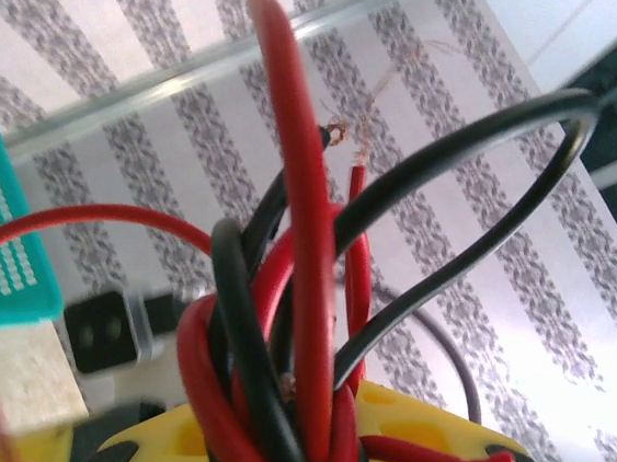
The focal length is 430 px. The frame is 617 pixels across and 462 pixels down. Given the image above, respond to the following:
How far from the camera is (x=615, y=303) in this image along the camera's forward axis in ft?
2.462

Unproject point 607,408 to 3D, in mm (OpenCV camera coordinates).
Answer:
(513, 305, 725)

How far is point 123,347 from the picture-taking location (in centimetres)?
21.2

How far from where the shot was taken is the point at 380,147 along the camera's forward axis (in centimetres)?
78.7

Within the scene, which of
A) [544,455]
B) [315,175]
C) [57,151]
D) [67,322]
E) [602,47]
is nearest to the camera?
[315,175]

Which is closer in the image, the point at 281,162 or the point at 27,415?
the point at 27,415

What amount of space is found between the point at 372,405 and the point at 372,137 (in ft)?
2.454

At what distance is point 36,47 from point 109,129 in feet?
0.621

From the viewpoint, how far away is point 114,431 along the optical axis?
0.520 ft

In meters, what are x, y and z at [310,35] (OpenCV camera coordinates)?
(0.004, -0.365, 0.811)

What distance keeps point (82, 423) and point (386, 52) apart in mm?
811

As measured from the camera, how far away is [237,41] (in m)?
0.779

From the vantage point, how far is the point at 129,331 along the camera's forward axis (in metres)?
0.211

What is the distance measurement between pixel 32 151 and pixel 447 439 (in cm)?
87.6

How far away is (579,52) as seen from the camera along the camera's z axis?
2035 mm

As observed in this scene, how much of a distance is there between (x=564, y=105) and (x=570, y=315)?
81.5cm

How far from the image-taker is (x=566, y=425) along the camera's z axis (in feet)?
2.361

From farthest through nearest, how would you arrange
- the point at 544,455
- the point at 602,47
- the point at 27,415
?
the point at 602,47 → the point at 544,455 → the point at 27,415

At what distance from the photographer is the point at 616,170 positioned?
2.063m

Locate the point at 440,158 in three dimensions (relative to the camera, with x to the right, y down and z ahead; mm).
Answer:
(19, -11, 63)

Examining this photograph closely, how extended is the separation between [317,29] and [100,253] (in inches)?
22.21

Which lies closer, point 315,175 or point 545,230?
point 315,175

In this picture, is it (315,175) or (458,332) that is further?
(458,332)
